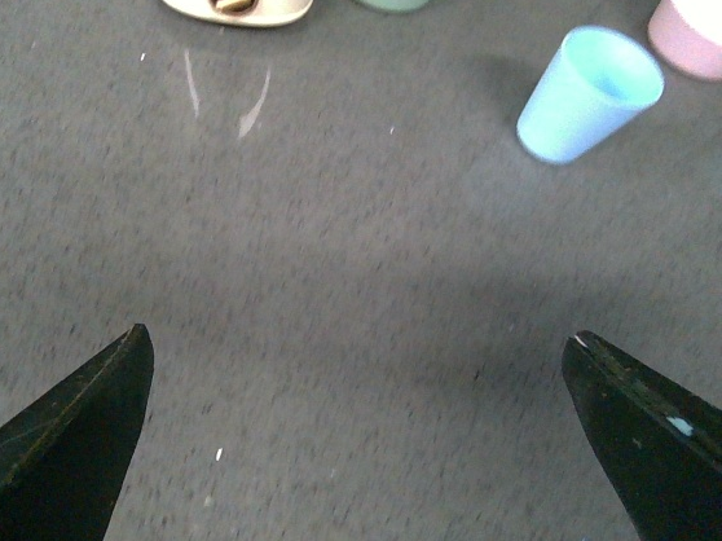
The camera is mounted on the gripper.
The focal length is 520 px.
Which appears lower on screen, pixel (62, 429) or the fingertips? In the photo, pixel (62, 429) appears lower than the fingertips.
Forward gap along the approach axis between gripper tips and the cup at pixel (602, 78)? Ignoring sideways offset, the cup at pixel (602, 78) is ahead of the fingertips along the approach axis by 32.6 cm.
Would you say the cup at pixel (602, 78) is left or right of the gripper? To reach the cup at pixel (602, 78), the hand has to go right.
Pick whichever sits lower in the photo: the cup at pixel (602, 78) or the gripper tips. The gripper tips are lower in the photo.
